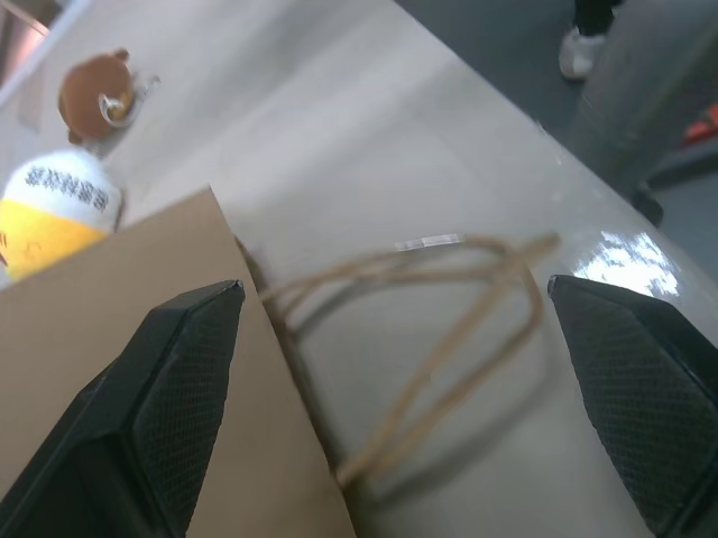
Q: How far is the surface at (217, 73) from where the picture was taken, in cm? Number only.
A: 32
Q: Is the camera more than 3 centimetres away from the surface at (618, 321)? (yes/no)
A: Yes.
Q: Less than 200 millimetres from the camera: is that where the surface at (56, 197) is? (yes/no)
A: No.
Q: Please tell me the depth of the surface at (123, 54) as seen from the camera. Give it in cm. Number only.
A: 44
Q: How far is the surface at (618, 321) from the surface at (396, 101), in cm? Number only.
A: 16
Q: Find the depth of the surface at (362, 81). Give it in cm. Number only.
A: 23
